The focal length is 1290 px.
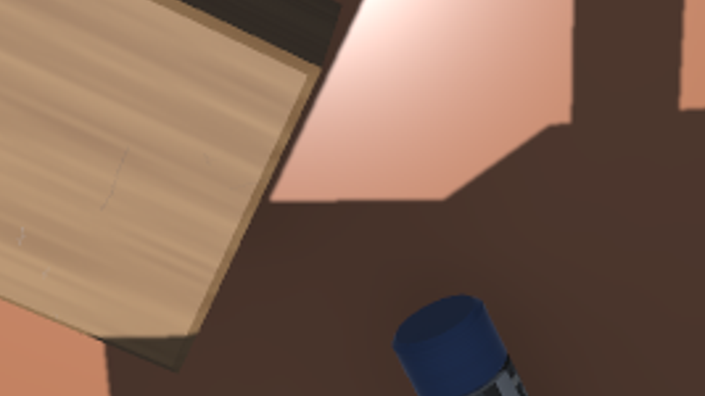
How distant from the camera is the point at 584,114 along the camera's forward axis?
0.608 feet

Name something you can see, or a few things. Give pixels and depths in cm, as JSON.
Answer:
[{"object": "cube", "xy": [88, 112], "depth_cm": 14.6}]

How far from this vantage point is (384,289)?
0.195 meters

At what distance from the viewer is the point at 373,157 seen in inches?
7.44

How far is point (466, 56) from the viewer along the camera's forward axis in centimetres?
18.4

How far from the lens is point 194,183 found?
148mm

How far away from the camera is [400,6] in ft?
0.596

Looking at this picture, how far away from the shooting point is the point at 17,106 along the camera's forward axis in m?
0.146
